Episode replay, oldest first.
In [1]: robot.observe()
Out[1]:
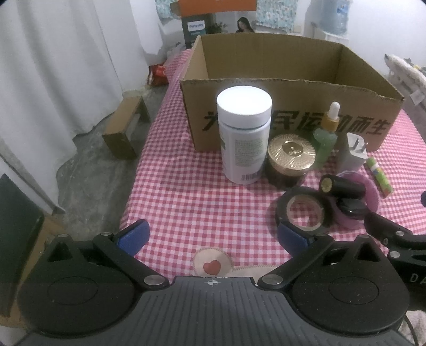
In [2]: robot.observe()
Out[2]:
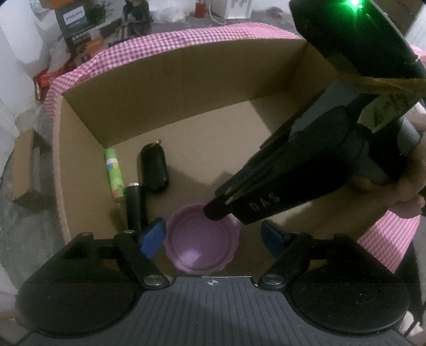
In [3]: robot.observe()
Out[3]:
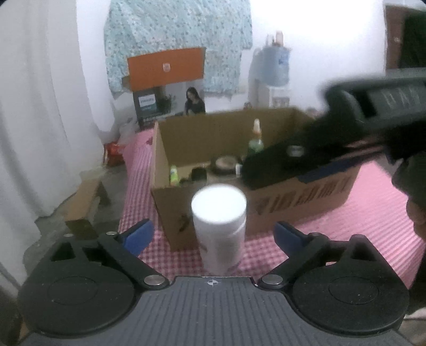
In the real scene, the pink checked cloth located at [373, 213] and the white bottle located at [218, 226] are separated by 31.3 centimetres, point to point.
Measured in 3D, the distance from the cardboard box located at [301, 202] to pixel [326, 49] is 233.9 centimetres.
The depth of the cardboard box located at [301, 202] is 26.2 centimetres.
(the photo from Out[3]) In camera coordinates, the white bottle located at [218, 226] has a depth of 16.5 centimetres.
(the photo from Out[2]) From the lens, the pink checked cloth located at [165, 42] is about 30.6 centimetres away.
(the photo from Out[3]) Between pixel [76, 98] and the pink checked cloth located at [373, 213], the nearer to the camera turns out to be the pink checked cloth located at [373, 213].
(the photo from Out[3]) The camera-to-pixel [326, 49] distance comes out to 166.6 centimetres.
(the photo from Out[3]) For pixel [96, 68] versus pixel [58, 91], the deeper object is pixel [96, 68].
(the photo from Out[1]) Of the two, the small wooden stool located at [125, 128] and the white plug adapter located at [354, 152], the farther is the small wooden stool.
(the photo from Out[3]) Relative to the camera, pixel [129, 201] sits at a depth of 34.7 centimetres.
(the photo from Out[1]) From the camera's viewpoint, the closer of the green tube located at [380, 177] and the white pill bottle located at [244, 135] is the white pill bottle.
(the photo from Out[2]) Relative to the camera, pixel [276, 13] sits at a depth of 143.4 centimetres.
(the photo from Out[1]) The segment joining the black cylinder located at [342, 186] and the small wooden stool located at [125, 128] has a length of 86.2 centimetres.
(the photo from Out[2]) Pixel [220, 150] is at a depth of 25.5 centimetres.
